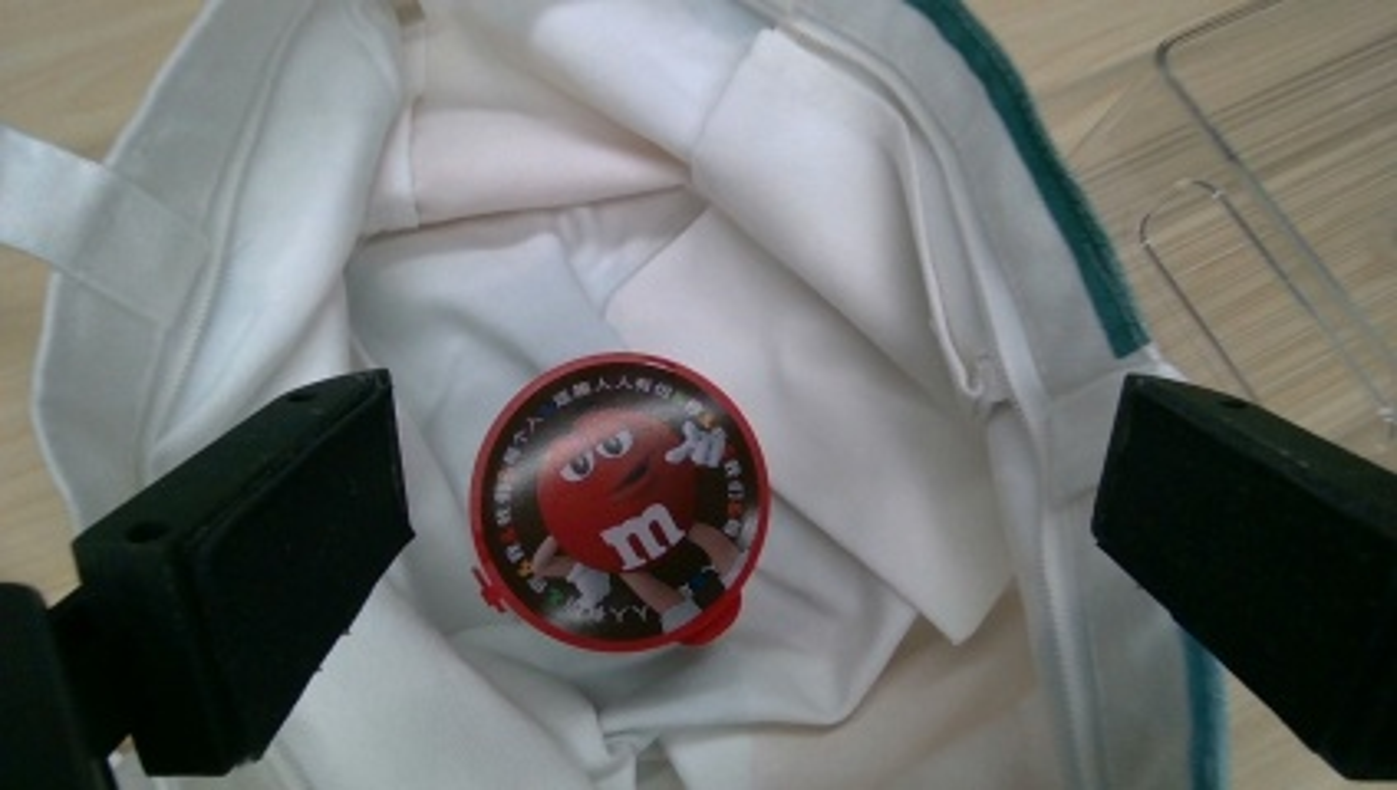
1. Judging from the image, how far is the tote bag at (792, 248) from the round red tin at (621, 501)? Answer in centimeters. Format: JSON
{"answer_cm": 10.6}
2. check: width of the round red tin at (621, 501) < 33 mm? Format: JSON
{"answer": false}
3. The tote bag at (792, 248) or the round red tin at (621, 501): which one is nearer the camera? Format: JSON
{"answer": "round red tin"}
